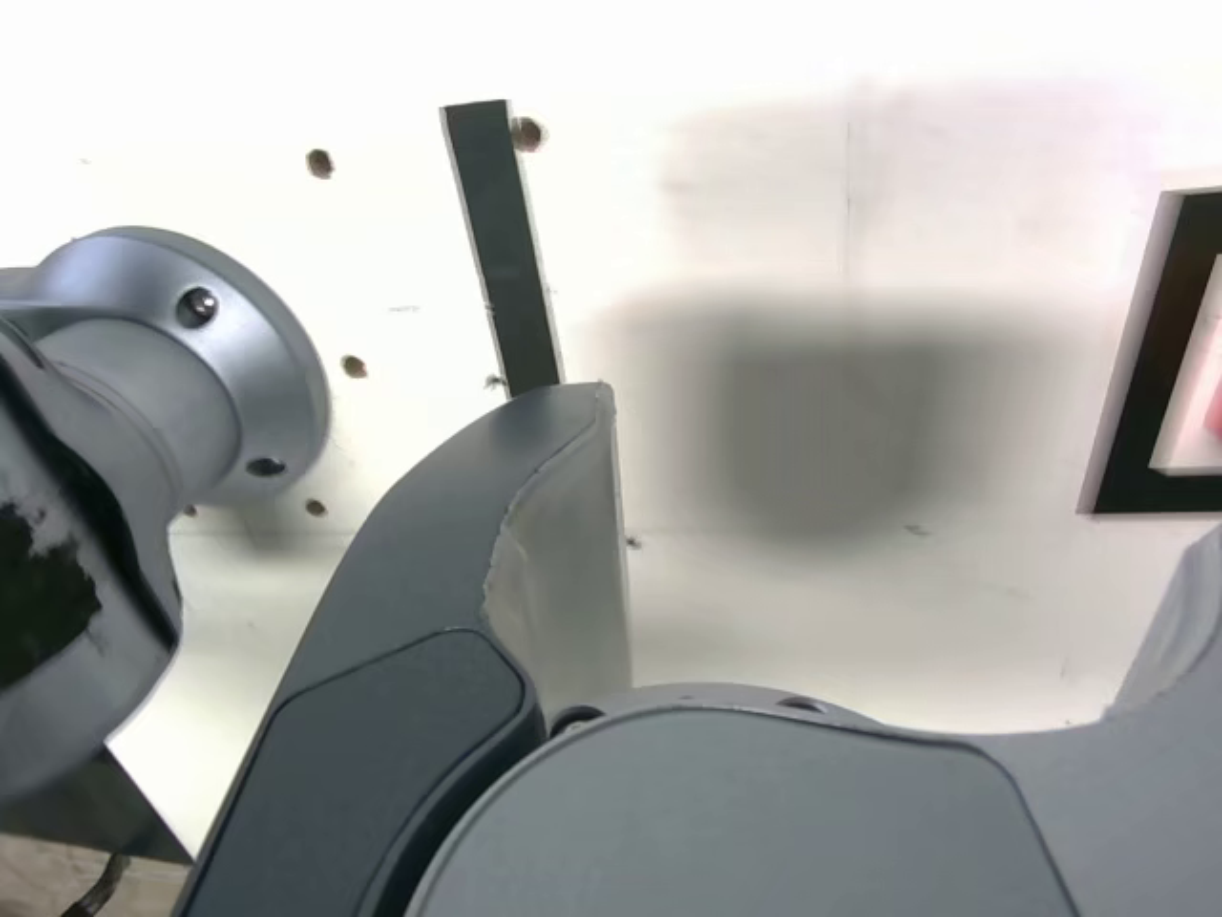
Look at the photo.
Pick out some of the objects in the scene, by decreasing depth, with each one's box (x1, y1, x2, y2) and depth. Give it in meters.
black strip: [443, 99, 561, 395]; 0.213 m
black strip: [1083, 191, 1222, 514]; 0.210 m

